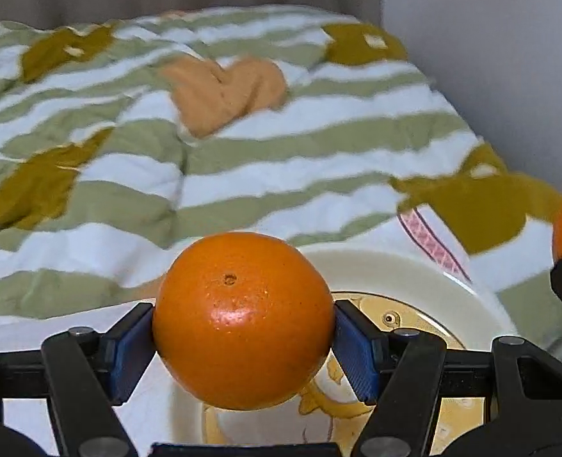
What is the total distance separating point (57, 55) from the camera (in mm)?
912

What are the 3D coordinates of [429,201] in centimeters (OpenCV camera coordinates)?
(17.2, -2.9, 53.5)

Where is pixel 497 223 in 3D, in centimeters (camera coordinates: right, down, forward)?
(23.7, -0.4, 48.6)

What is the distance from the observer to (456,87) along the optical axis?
100.8 centimetres

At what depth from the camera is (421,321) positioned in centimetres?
28.5

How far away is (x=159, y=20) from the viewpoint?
1.035 metres

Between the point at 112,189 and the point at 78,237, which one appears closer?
the point at 78,237

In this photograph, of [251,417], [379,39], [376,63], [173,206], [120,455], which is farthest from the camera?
[379,39]

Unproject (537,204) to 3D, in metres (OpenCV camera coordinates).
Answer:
(0.294, -0.024, 0.489)

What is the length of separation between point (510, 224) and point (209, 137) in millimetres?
469

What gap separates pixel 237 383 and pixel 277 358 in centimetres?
1.3

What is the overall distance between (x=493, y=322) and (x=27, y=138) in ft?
2.405

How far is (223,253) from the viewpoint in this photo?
0.138 metres

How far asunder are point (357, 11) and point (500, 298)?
104.9 cm

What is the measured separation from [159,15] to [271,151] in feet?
2.028

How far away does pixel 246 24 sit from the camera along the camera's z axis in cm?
103.2

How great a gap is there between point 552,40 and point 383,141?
0.374 meters

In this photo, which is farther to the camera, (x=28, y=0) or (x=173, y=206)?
(x=28, y=0)

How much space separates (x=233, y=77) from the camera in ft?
2.635

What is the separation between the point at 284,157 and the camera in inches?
27.94

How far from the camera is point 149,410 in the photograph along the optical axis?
0.806 ft

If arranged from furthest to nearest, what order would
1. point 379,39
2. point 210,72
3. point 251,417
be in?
1. point 379,39
2. point 210,72
3. point 251,417
